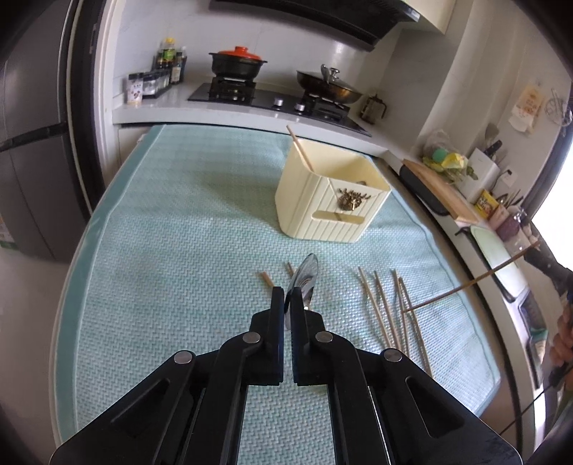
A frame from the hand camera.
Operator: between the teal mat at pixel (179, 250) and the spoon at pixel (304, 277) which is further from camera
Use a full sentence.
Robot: Of the teal mat at pixel (179, 250) and the spoon at pixel (304, 277), the one with the larger depth is the teal mat.
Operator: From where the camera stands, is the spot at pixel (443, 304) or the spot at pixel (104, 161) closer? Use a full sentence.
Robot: Of the two, the spot at pixel (443, 304) and the spot at pixel (104, 161), the one nearest the camera is the spot at pixel (443, 304).
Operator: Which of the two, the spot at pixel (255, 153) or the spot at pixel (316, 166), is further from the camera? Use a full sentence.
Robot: Of the spot at pixel (255, 153) and the spot at pixel (316, 166), the camera is farther from the spot at pixel (255, 153).
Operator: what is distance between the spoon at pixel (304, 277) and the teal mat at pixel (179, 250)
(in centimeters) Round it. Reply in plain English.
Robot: Straight-line distance, the spoon at pixel (304, 277) to the teal mat at pixel (179, 250): 23 centimeters.
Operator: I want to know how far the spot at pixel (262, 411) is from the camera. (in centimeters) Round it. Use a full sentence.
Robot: Looking through the camera, the spot at pixel (262, 411) is about 18 centimeters away.
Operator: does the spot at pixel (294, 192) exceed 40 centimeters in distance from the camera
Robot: no
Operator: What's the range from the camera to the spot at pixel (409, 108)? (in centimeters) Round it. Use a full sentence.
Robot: The spot at pixel (409, 108) lies at roughly 88 centimeters from the camera.
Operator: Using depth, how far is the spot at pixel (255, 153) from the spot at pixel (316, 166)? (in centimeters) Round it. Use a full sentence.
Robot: The straight-line distance between the spot at pixel (255, 153) and the spot at pixel (316, 166) is 22 centimeters.
